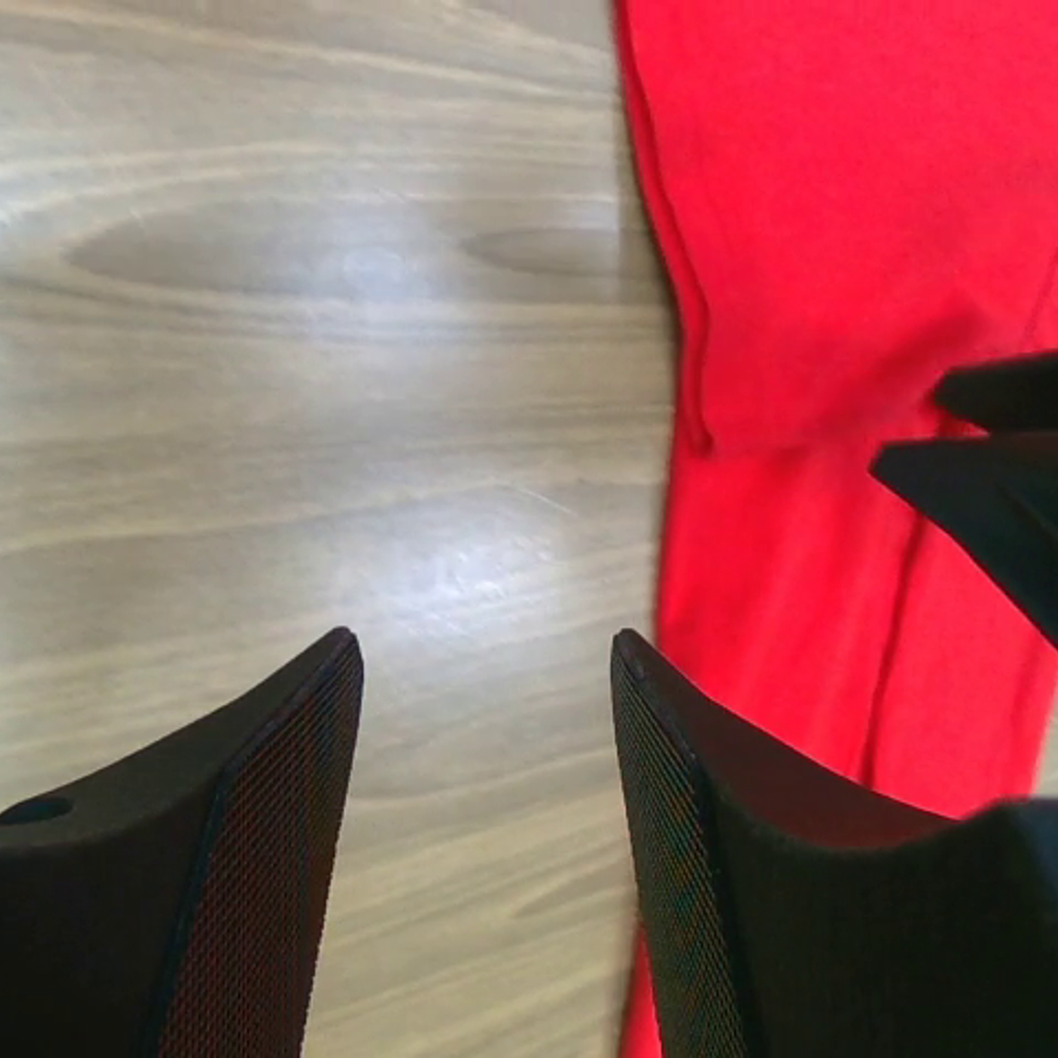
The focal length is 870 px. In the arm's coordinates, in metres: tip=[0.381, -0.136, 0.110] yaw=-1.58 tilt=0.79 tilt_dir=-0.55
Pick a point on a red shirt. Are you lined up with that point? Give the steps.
Red shirt: at (865, 265)
Spot straight below the gripper: (328, 541)
Error right in the image ≈ 0.183 m
Error up in the image ≈ 0.077 m
Image right, in the arm's axes = (cos(yaw), sin(yaw)) = (cos(-1.58), sin(-1.58)) = (-0.009, -1.000)
Image up, in the arm's axes = (-sin(yaw), cos(yaw)) = (1.000, -0.009)
Move = error right * image right + error up * image up = 0.183 * (-0.009, -1.000) + 0.077 * (1.000, -0.009) = (0.075, -0.184) m
Goal = tip + move = (0.381, -0.136) + (0.075, -0.184) = (0.456, -0.320) m
Distance to move = sqrt(0.075^2 + (-0.184)^2) = 0.199 m
Lined up (within 0.02 m)? 0.199 >= 0.02, so no
